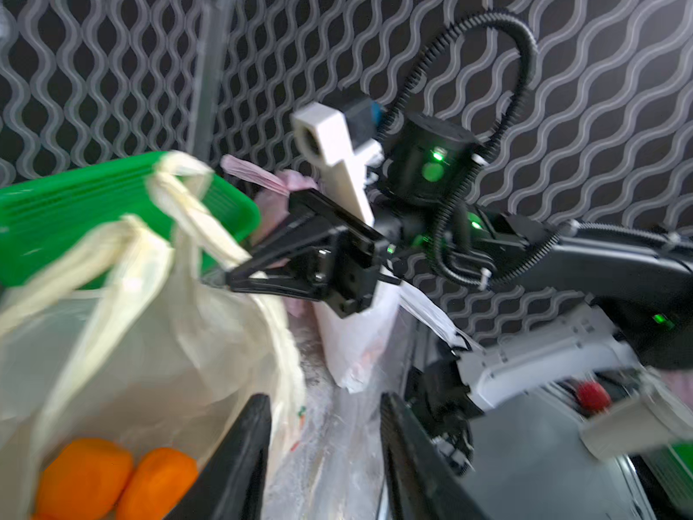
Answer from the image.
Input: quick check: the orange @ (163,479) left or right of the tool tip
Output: left
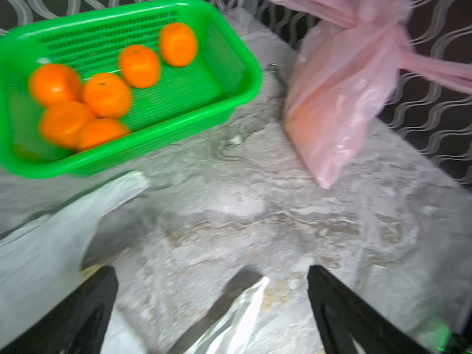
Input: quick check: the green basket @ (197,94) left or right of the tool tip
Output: left
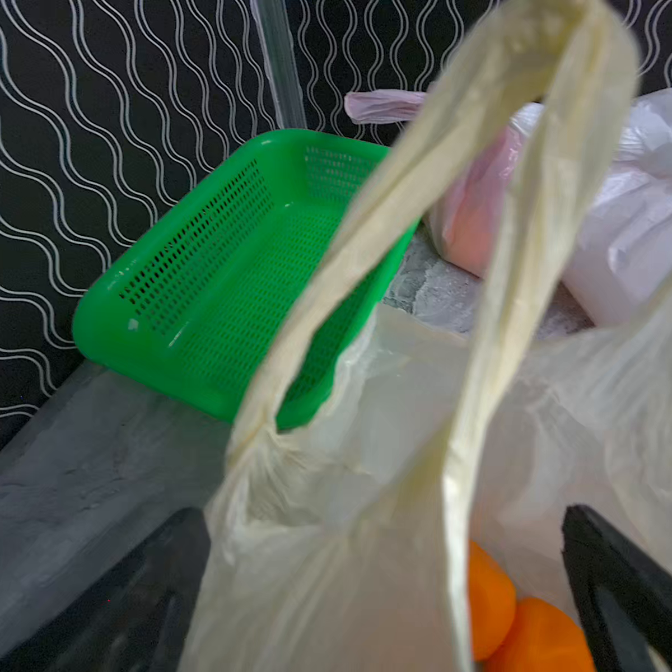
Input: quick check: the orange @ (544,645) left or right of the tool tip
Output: right
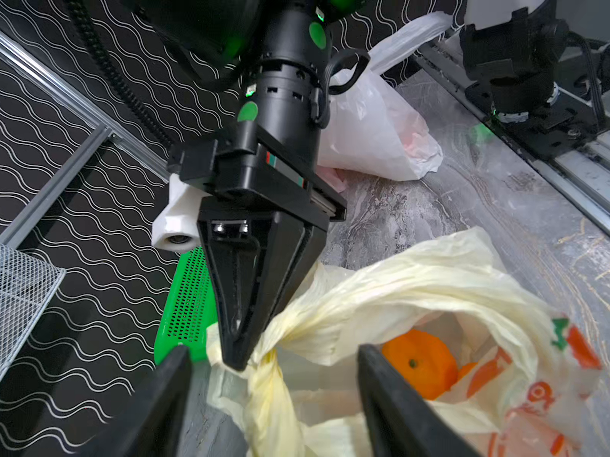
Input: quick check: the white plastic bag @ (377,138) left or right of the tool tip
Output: right
